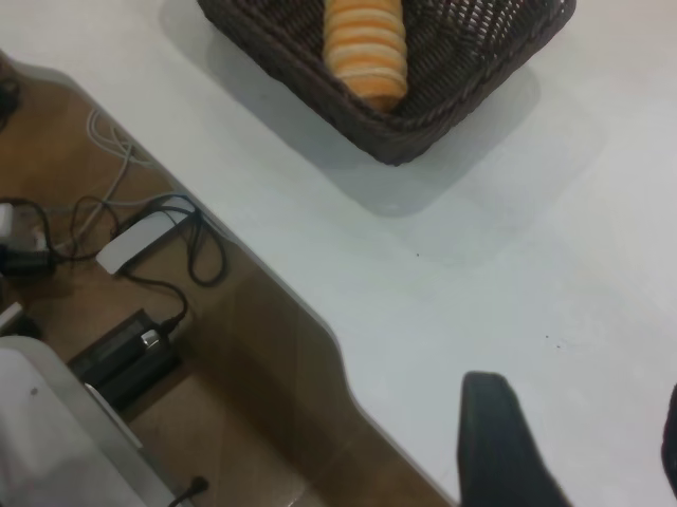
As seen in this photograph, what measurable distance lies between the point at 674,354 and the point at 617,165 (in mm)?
154

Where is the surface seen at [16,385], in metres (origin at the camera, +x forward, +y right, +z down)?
(0.740, -0.360, 0.144)

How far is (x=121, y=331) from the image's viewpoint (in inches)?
51.78

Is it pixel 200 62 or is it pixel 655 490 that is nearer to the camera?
pixel 655 490

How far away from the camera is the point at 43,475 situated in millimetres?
698

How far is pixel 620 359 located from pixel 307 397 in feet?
3.137

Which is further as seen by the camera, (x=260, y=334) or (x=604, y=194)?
(x=260, y=334)

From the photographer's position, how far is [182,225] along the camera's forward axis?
1.524 meters

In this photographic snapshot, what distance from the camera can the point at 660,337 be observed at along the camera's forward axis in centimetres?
44.4

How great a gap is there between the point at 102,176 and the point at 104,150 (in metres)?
0.078

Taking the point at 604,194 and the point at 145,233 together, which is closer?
the point at 604,194

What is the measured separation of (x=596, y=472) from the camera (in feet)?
1.326

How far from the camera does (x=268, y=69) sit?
0.512m

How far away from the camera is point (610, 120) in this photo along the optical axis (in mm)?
525

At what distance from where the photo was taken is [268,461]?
50.44 inches

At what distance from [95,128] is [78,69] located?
1194 millimetres

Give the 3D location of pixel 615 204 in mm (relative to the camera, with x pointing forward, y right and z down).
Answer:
(491, 213, -41)

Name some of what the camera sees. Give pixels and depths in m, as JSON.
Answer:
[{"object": "white power strip", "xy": [139, 238], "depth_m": 1.499}, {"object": "black adapter", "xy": [122, 354], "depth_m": 1.297}, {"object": "basket", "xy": [444, 117], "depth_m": 0.413}]
